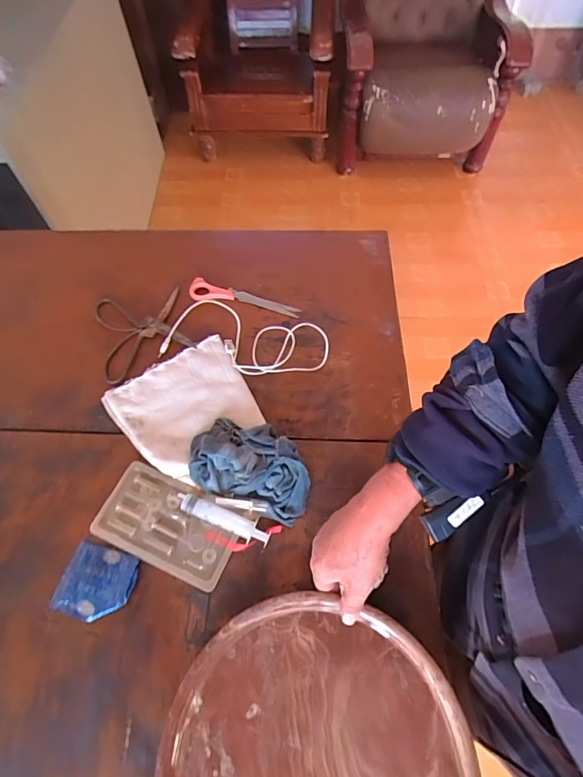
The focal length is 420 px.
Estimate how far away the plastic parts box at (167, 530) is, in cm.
53.3
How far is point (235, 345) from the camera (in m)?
0.65
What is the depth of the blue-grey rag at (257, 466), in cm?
55.4
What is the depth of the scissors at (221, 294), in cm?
71.0
